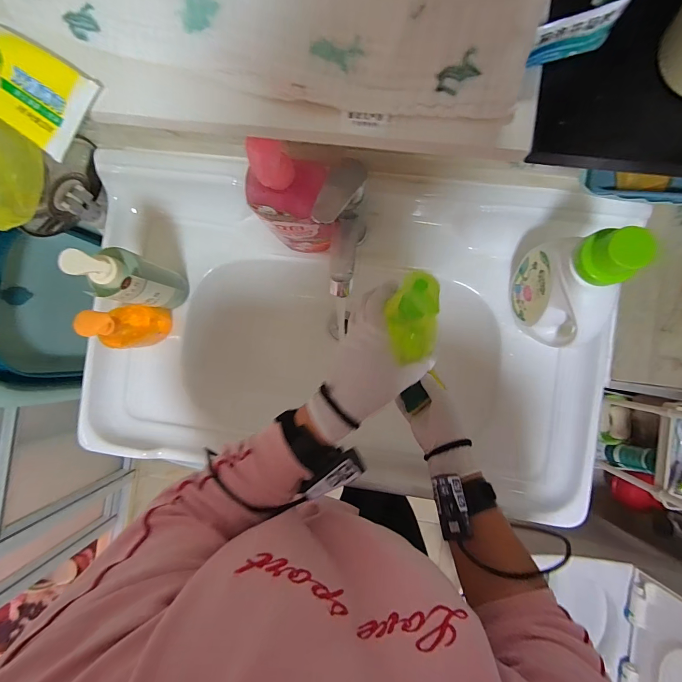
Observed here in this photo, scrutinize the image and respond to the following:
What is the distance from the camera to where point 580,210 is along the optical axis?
1.629ft

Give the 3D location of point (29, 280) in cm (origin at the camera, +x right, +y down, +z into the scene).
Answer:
(-73.5, -14.3, 83.6)

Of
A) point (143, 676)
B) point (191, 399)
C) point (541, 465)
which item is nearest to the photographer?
point (143, 676)

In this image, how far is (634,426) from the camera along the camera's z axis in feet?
3.233

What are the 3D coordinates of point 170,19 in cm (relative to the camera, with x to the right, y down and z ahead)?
(-10.7, -20.1, 22.2)

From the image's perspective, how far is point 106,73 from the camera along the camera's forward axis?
24.5 centimetres

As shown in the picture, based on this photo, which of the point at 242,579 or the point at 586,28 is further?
the point at 242,579

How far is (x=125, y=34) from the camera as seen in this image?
0.759 ft

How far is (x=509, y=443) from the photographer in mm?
591

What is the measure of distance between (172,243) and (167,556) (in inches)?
19.82

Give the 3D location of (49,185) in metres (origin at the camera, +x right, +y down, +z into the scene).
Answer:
(-0.421, -0.225, 0.512)

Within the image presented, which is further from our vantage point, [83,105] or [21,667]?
[83,105]

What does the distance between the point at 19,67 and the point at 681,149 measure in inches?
18.06

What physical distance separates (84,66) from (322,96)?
0.170 meters

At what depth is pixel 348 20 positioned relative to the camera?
0.202m

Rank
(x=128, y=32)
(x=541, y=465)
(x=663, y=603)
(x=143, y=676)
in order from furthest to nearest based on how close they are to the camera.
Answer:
(x=663, y=603) → (x=541, y=465) → (x=128, y=32) → (x=143, y=676)

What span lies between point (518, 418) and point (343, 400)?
0.373 m

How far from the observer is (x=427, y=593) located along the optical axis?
0.301 m

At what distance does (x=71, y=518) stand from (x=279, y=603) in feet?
4.141

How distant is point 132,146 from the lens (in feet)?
1.777

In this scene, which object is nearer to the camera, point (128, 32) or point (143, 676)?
point (143, 676)

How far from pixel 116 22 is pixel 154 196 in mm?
394

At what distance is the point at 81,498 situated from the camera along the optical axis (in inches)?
45.74
